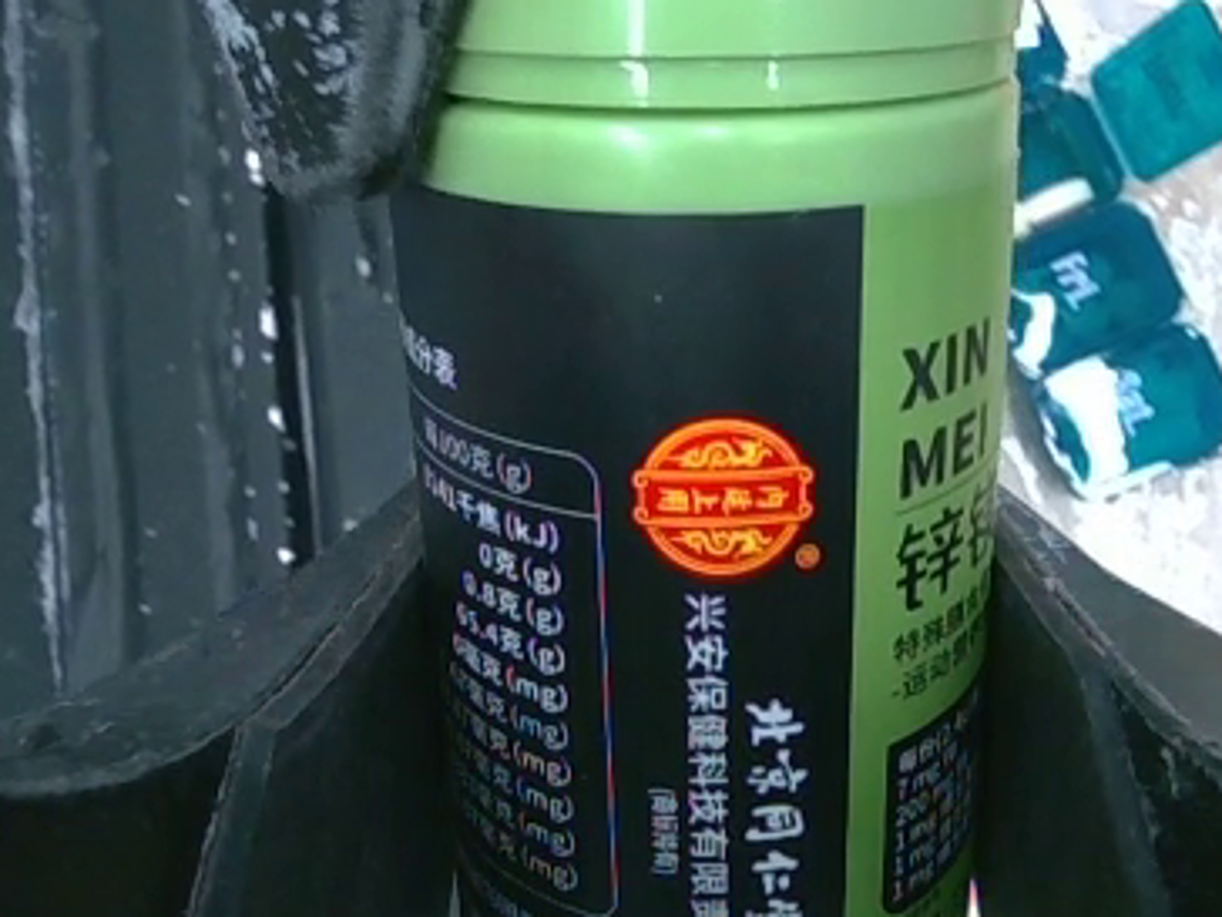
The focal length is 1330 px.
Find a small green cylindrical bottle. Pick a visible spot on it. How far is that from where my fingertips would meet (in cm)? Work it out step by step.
Where the fingertips would meet: at (715, 495), depth ≈ 14.9 cm
Small green cylindrical bottle: at (706, 216), depth ≈ 8.3 cm
Ahead = object depth − fingertip depth = 8.3 − 14.9 = -6.6 cm
Right of the fingertips ≈ 0.0 cm
Down from the fingertips ≈ -2.5 cm
Straight-line distance = √(ahead² + right² + down²) = √((-6.6)² + 0.0² + (-2.5)²) = 7.1 cm
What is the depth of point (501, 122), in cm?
8.5
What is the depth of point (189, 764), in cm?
6.7
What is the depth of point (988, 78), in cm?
9.1
